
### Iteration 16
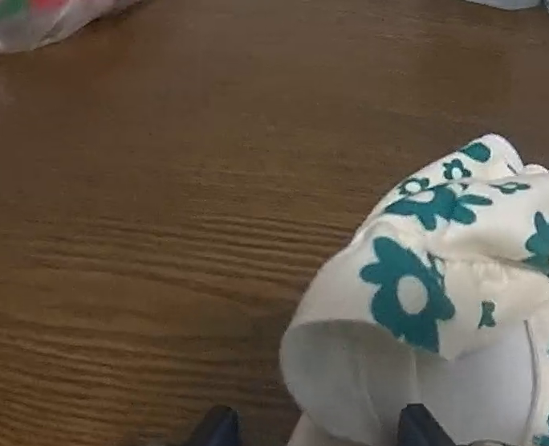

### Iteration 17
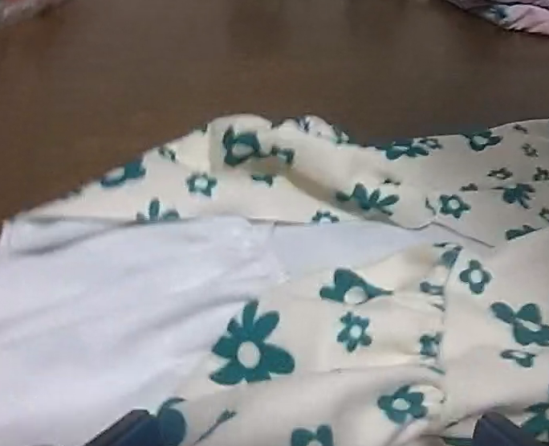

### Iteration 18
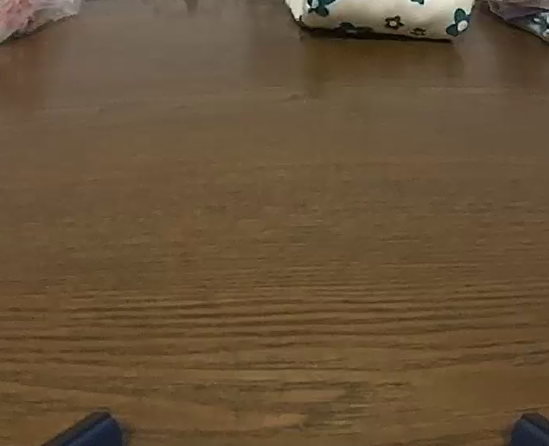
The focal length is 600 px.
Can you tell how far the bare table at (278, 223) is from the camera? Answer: roughly 249 mm
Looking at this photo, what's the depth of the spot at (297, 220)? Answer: roughly 250 mm
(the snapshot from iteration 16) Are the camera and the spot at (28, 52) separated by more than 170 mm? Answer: yes
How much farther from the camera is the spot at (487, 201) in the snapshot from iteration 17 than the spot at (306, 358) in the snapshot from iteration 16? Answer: 159 mm
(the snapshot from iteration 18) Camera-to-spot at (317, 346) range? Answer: roughly 191 mm
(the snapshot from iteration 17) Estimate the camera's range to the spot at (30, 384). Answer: roughly 203 mm
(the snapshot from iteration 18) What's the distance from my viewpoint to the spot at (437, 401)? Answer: roughly 169 mm
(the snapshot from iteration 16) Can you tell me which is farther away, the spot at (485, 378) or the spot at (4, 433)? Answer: the spot at (4, 433)
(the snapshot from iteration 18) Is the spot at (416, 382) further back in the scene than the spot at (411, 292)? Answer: no
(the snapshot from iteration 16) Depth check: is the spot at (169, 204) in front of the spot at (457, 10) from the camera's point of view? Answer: yes
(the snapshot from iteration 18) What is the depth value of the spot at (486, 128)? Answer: roughly 320 mm
